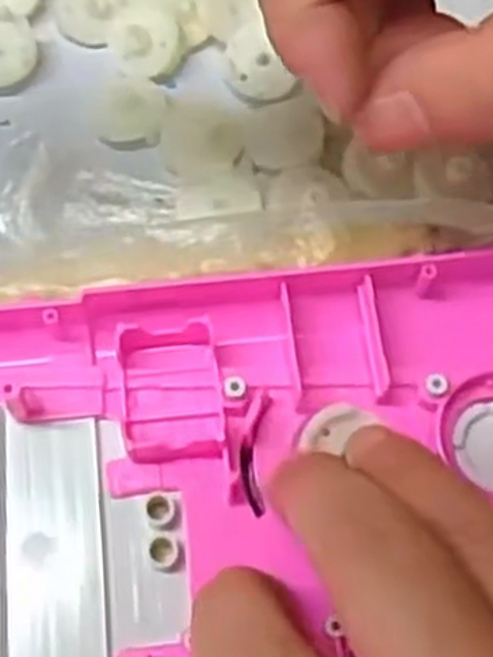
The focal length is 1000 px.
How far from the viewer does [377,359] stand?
0.233 metres

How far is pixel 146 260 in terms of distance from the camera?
0.757 feet

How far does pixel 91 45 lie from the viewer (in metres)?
0.300

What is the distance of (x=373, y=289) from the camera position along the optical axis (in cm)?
23.5

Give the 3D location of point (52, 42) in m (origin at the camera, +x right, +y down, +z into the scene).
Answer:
(-0.060, -0.089, 0.301)

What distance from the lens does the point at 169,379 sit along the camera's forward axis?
231mm

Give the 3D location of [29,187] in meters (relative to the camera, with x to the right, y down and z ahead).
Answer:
(-0.060, -0.039, 0.272)

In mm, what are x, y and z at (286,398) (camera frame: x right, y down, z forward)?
(9, 15, 230)

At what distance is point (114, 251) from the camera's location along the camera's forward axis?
23.3cm

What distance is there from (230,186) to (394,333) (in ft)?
0.226

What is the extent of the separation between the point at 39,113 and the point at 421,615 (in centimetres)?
18.8

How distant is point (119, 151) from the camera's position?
28.5 centimetres

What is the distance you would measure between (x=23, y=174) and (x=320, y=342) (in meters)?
0.099

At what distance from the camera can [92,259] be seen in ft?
0.764

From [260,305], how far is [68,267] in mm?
46

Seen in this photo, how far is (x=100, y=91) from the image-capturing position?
292mm
